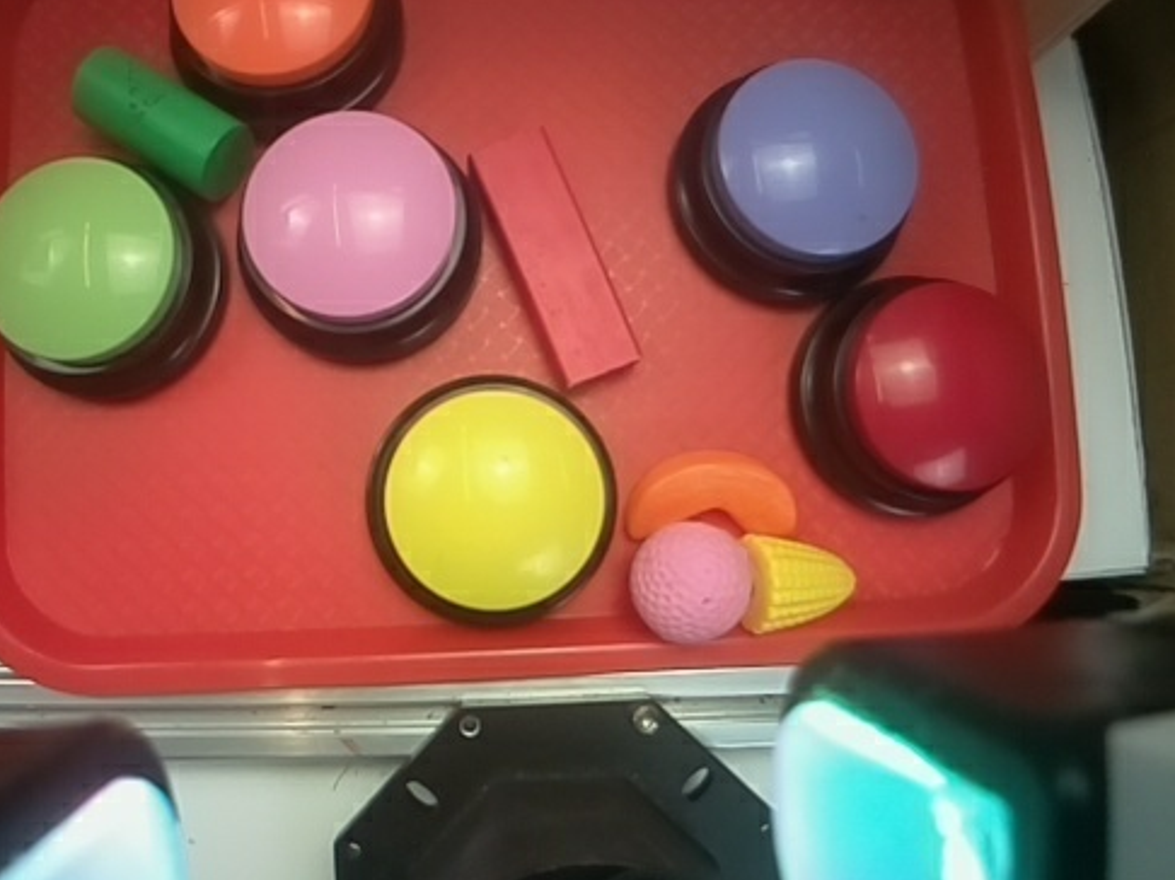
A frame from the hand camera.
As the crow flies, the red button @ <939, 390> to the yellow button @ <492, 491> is 153 millimetres.
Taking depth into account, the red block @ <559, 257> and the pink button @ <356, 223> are 70 millimetres apart.
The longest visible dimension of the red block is 90 millimetres.
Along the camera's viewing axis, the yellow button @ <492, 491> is 251 millimetres out.
